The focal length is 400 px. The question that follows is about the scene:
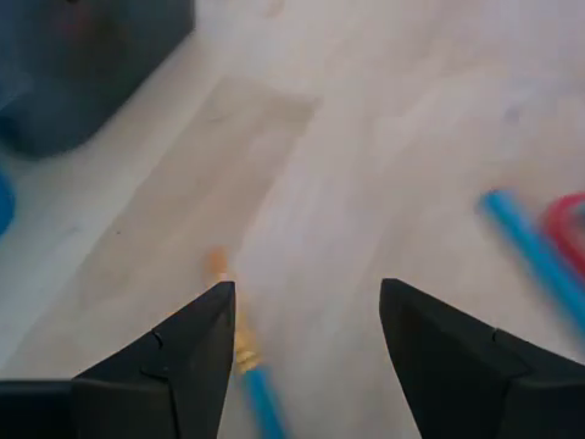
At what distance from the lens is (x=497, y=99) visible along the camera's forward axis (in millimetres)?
187

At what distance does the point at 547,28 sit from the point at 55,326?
267 mm

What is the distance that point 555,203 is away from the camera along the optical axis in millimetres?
158

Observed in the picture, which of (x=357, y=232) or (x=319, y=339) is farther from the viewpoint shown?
(x=357, y=232)

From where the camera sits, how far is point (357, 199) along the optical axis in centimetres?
15.5

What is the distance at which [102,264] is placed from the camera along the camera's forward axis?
0.137 metres

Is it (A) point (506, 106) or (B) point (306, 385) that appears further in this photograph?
(A) point (506, 106)

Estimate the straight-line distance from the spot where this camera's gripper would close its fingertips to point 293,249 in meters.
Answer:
0.035

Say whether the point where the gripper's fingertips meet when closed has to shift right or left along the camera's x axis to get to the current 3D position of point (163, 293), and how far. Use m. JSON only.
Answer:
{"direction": "left", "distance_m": 0.047}

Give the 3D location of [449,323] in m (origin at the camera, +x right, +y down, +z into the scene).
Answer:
(0.031, 0.020, 0.079)

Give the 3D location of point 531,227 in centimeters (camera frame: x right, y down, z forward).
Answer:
(8.9, 0.3, 15.2)

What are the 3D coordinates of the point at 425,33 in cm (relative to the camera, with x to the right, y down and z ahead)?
(6.9, -9.7, 21.0)

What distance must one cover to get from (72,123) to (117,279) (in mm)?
69

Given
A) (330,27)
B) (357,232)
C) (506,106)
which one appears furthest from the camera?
(330,27)

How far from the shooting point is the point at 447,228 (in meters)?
0.150

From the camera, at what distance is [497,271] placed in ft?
0.466

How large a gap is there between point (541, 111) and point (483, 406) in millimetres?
164

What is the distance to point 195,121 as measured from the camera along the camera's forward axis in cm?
17.3

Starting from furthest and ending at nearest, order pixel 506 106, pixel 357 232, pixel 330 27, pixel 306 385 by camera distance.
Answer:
pixel 330 27 > pixel 506 106 > pixel 357 232 > pixel 306 385

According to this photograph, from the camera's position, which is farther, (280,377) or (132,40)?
(132,40)

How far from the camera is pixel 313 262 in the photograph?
0.462 feet

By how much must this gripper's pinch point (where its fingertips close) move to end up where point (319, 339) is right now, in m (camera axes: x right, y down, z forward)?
(0.005, 0.018, 0.017)

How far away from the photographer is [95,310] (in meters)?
0.128

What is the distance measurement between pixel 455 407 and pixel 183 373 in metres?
0.049

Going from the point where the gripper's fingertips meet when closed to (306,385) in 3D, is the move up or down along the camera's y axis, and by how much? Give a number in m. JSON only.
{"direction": "down", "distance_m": 0.030}

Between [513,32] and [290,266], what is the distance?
179mm

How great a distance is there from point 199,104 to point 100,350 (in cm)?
11.2
